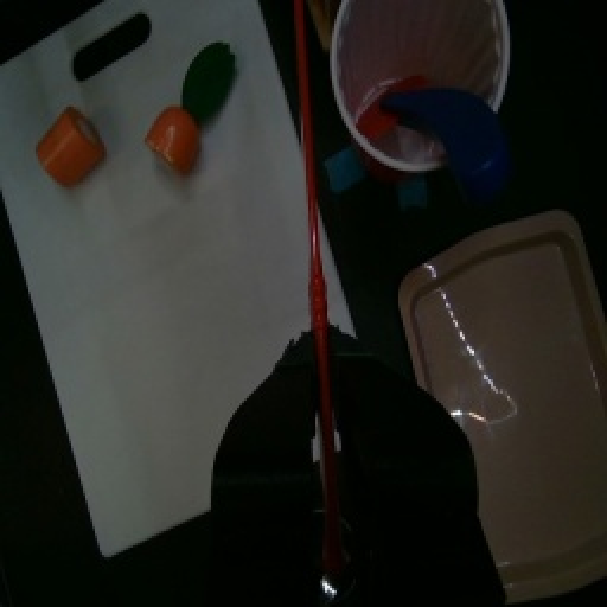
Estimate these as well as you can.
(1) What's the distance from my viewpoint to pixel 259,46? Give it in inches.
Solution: The depth is 12.9 in.
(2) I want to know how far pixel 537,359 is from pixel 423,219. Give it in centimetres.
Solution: Looks like 12.7 cm.
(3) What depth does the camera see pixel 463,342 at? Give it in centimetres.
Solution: Around 31.0 cm.
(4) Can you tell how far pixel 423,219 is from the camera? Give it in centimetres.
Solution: 31.2 cm, roughly.
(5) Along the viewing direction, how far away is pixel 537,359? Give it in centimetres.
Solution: Pixel 537,359 sits about 30.3 cm away.
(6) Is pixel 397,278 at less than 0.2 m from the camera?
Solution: no
